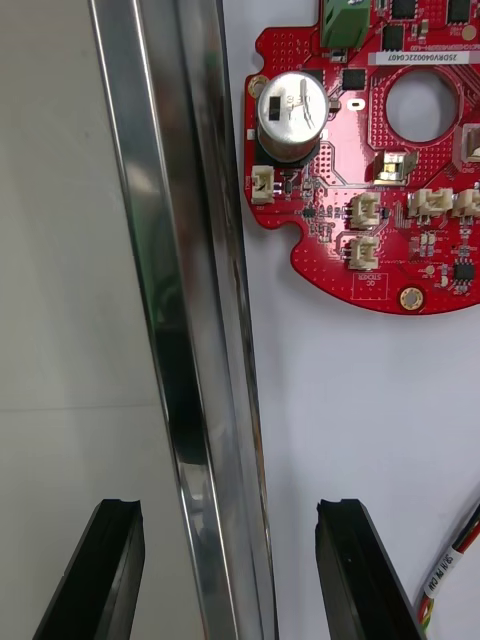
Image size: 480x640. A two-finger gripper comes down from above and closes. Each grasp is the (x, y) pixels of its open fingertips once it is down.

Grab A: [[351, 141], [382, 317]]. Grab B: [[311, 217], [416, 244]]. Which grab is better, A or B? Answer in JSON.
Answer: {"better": "B", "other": "blocked"}

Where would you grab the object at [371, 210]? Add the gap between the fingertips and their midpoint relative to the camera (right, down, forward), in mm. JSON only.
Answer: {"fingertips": [[308, 231], [419, 230]], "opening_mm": 28, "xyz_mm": [34, -23, 102]}

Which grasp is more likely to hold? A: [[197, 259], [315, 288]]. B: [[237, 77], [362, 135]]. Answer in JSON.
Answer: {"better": "B", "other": "misses"}

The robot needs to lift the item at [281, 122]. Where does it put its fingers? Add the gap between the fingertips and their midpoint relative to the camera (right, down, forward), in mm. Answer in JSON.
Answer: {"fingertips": [[223, 120], [355, 142]], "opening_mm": 34, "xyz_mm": [15, -47, 99]}

